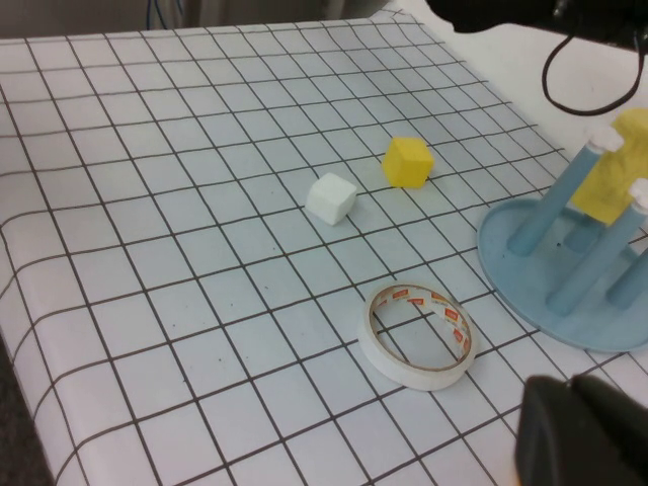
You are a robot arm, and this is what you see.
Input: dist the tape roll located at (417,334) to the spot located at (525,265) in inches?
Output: 5.8 in.
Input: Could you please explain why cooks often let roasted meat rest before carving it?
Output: Resting helps the meat hold on to its juices when it is cut.
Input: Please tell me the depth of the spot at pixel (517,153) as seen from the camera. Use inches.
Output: 27.3 in.
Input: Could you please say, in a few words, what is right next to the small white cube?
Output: A small yellow cube
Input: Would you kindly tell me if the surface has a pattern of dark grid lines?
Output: Yes, dark lines form a grid across the surface.
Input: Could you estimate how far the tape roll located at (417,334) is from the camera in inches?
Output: 18.7 in.
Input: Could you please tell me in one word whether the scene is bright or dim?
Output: Bright
